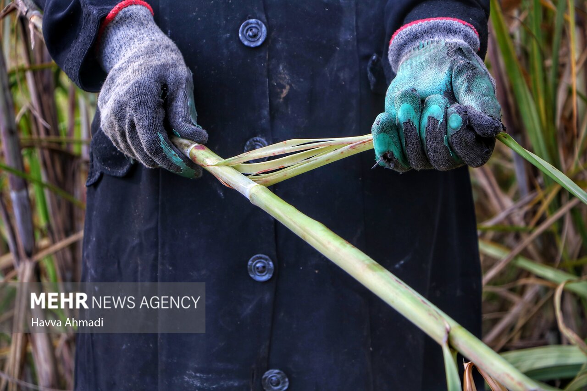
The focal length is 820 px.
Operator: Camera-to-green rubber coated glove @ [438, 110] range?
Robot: Approximately 69.5 centimetres.
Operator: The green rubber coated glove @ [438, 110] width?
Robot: Approximately 10.3 centimetres.
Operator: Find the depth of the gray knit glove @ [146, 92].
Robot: Approximately 74.7 centimetres.
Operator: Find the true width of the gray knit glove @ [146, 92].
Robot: Approximately 9.1 centimetres.
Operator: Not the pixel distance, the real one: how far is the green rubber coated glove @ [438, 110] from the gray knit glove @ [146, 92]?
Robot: Approximately 26.2 centimetres.
